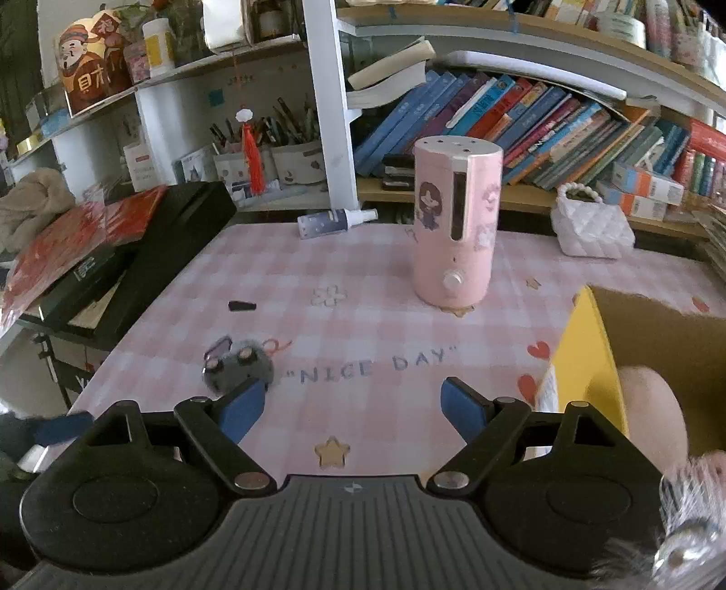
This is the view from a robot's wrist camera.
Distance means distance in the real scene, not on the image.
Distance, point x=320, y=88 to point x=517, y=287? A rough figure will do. 14 inches.
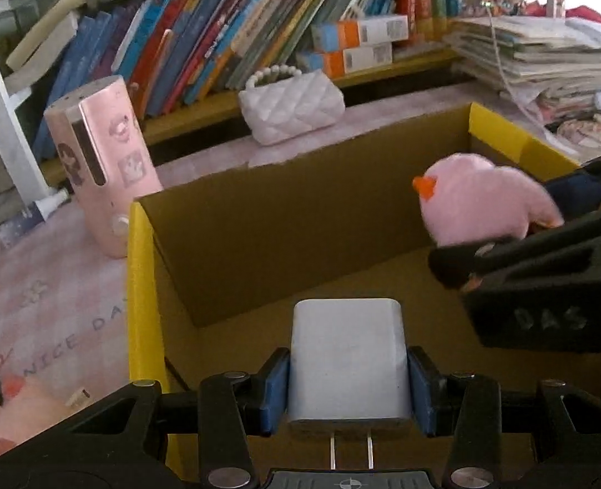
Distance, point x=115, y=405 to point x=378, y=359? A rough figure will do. 3 inches.
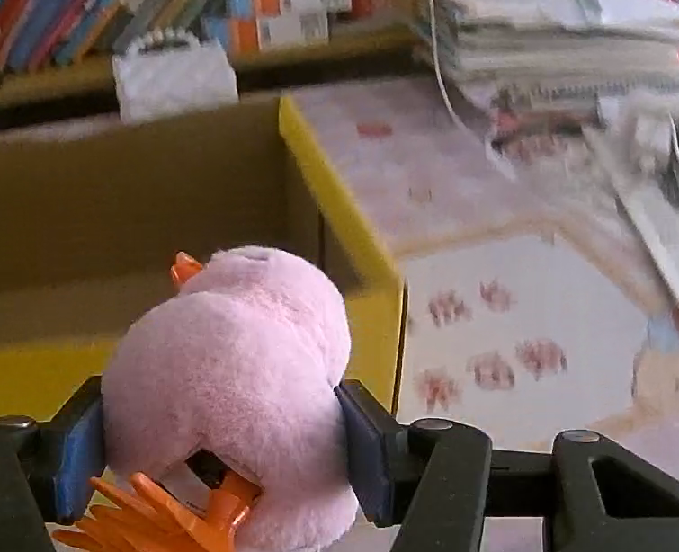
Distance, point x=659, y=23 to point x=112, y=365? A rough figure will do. 27 inches.
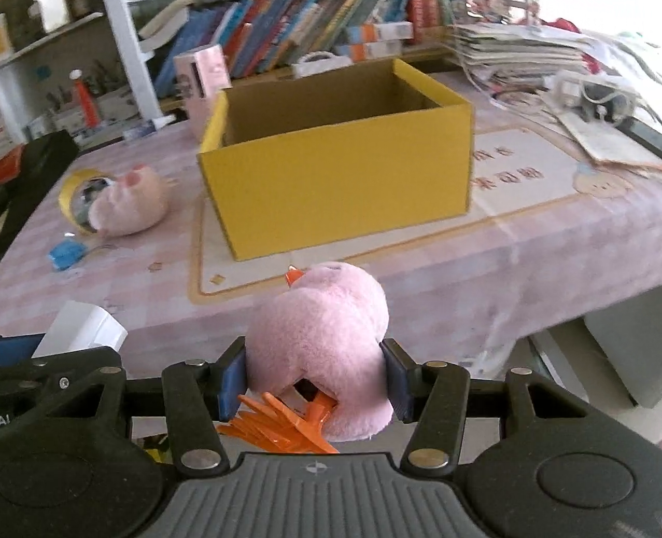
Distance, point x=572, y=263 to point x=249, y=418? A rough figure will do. 16 inches.
